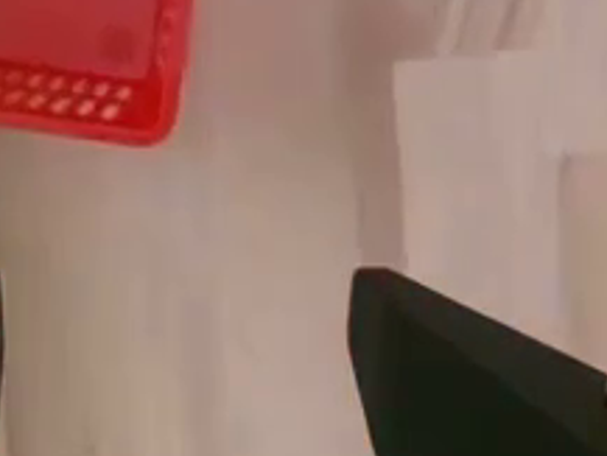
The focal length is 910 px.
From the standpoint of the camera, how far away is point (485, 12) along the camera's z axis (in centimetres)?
28.6

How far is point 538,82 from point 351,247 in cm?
7.5

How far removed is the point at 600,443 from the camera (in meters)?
0.072

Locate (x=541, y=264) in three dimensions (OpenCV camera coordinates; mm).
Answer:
(70, 11, 303)

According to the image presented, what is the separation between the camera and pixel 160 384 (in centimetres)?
30.6

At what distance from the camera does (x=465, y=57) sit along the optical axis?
0.948ft

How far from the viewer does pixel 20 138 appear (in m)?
0.286

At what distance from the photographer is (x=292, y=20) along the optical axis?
284 mm

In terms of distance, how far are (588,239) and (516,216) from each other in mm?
22

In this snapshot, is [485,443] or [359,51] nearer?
[485,443]

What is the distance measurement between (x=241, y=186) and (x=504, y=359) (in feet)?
0.694

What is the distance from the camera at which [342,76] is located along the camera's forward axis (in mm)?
288

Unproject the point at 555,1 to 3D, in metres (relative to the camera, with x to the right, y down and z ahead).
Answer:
(0.073, -0.068, 0.287)

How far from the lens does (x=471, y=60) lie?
0.289 metres

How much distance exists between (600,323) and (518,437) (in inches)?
9.45

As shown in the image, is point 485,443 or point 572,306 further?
point 572,306

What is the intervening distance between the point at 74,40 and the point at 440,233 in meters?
0.130

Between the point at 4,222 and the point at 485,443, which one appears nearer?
the point at 485,443

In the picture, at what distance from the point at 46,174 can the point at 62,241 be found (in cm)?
2.3

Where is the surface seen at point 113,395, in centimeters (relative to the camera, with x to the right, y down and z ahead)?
(-6.5, 5.7, 30.6)

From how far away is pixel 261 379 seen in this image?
0.307m
